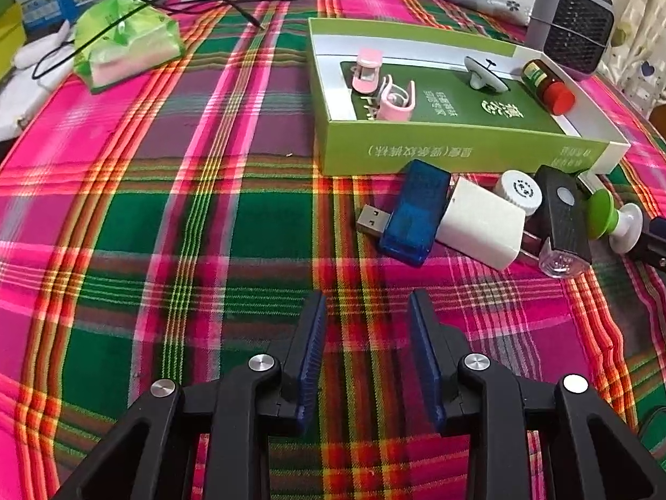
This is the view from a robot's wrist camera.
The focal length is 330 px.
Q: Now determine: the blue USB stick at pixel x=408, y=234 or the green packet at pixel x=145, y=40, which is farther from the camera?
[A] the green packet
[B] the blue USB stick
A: [A] the green packet
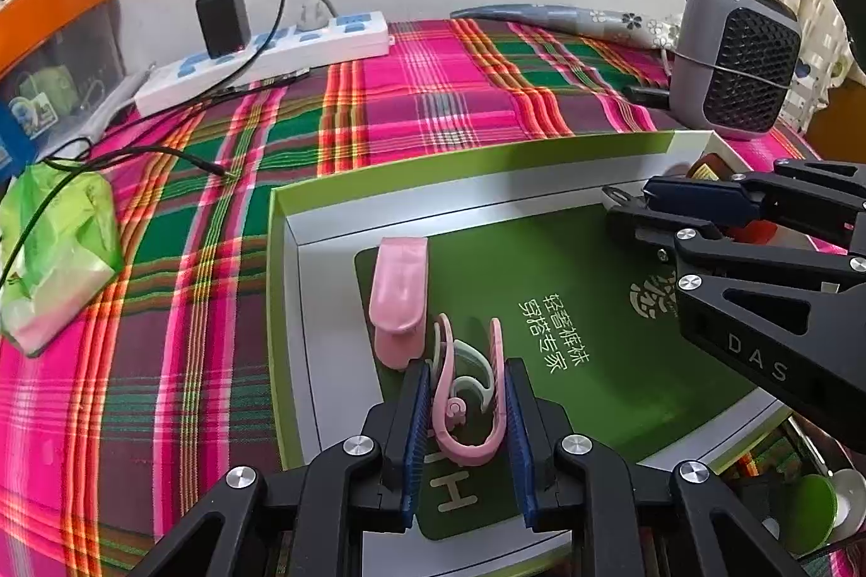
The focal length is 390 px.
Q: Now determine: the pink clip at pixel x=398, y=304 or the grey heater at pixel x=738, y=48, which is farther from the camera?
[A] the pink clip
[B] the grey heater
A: [B] the grey heater
